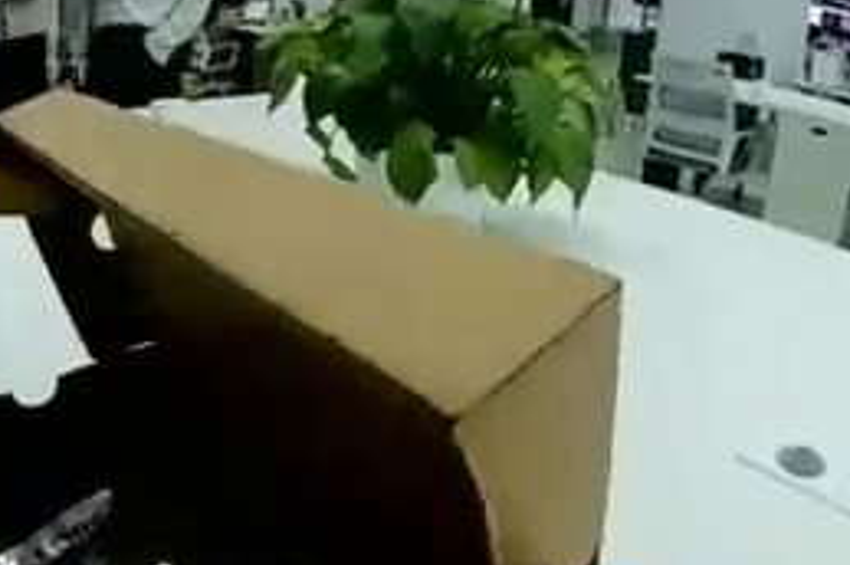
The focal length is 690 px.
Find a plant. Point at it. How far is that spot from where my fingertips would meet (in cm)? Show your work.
Where the fingertips would meet: at (493, 560), depth ~ 12.8 cm
Plant: at (467, 77), depth ~ 63.2 cm
Forward = object depth - fingertip depth = 63.2 - 12.8 = 50.4 cm
Right of the fingertips ~ 1.8 cm
Down from the fingertips ~ -24.4 cm
Total distance = sqrt(forward**2 + right**2 + down**2) = sqrt(50.4**2 + 1.8**2 + (-24.4)**2) = 56.0 cm
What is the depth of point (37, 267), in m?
0.682
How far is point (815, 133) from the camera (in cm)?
266.1
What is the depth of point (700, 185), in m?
3.311
